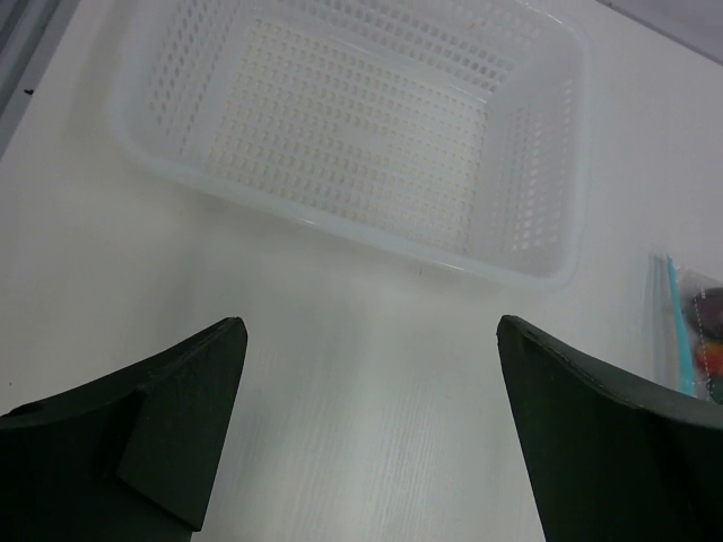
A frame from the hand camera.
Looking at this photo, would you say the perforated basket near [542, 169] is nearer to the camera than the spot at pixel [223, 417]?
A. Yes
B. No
B. No
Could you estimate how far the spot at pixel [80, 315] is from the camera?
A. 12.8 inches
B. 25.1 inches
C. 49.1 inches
A. 12.8 inches
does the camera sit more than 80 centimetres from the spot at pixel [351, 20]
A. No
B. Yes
A. No
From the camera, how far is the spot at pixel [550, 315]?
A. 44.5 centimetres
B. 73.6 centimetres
A. 44.5 centimetres
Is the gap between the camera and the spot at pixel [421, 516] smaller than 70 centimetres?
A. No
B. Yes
B. Yes
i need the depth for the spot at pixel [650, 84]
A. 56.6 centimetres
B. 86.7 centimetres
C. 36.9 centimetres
A. 56.6 centimetres
